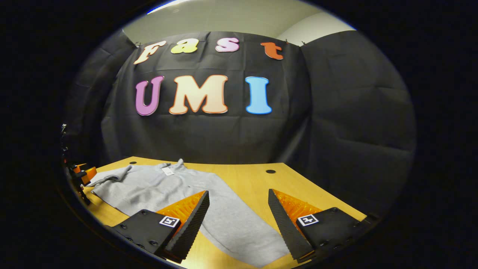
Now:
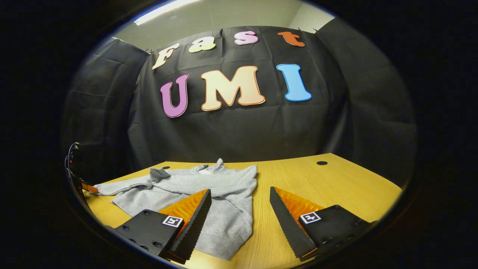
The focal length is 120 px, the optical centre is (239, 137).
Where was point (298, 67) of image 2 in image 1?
[266, 81]
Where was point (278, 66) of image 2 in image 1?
[247, 78]
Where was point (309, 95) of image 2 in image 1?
[269, 110]
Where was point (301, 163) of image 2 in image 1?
[250, 170]
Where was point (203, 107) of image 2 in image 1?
[170, 110]
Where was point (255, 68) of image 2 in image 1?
[225, 78]
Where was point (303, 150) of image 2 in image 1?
[255, 158]
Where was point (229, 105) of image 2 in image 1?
[194, 112]
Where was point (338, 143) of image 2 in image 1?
[291, 155]
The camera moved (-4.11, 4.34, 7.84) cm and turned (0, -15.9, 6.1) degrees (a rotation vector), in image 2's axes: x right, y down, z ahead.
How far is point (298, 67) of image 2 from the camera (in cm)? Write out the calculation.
Same point in image 1: (266, 81)
Lens distortion: too large to triangulate
Depth ≈ 54.3 cm
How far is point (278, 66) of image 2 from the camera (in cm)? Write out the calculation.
Same point in image 1: (247, 78)
Lens distortion: too large to triangulate
Depth ≈ 56.6 cm
